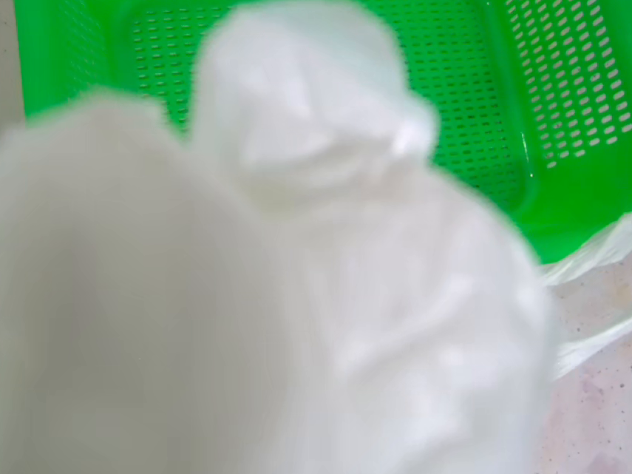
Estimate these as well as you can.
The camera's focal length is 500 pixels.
Which is farther from the spot the photo was taken from, the spot at pixel (495,55) or the spot at pixel (631,12)?
spot at pixel (495,55)
Estimate the true distance between the spot at pixel (529,144) and the spot at pixel (549,191). Give it in metres. Just the number.
0.041
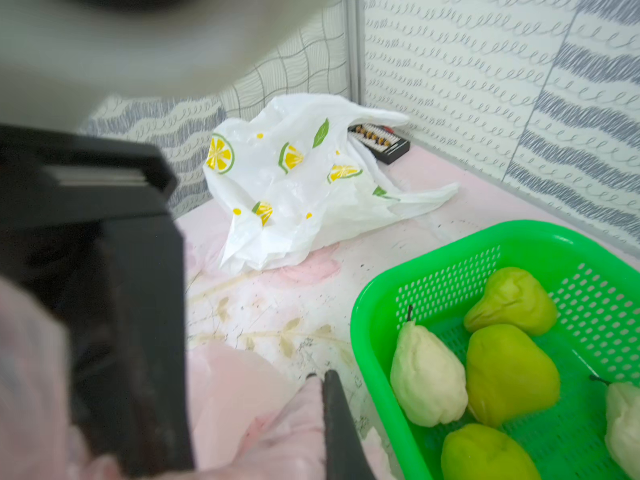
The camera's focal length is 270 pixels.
Which is farther from the spot the photo was taken from, the spot at pixel (203,287) or the spot at pixel (585,350)?
spot at pixel (203,287)
Estimate the true distance between the spot at pixel (457,47) and the spot at pixel (26,147). Give it in metres. Just the number.
0.560
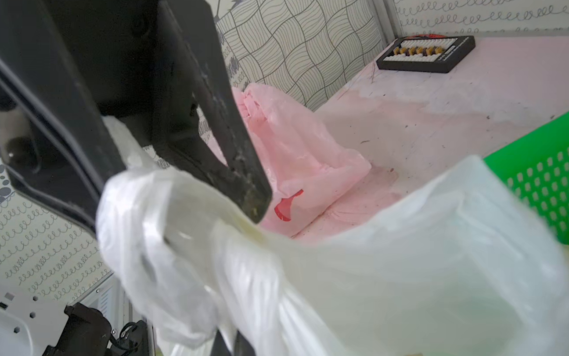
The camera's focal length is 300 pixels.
Which is farther from the spot the photo was taken from, the spot at pixel (552,73) or the spot at pixel (43,318)?
spot at pixel (552,73)
Estimate the true distance between the spot at pixel (428,130) and the spot at pixel (552,73). Give it in metres. Just the number.
0.142
